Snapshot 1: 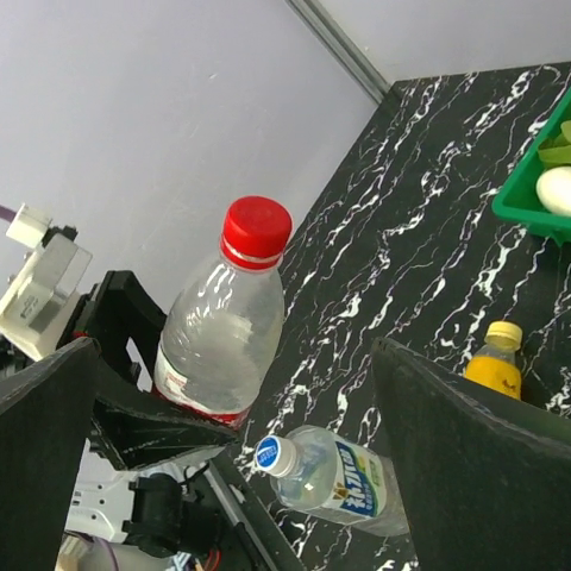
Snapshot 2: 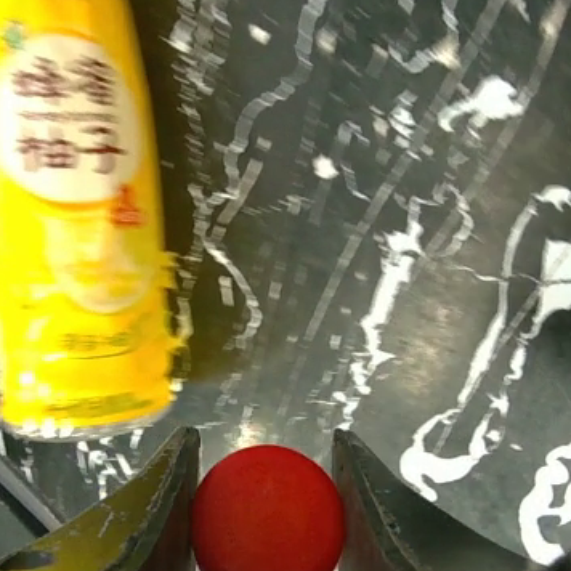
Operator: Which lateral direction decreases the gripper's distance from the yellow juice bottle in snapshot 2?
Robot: left
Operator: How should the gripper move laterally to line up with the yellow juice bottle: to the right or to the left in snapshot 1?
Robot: right
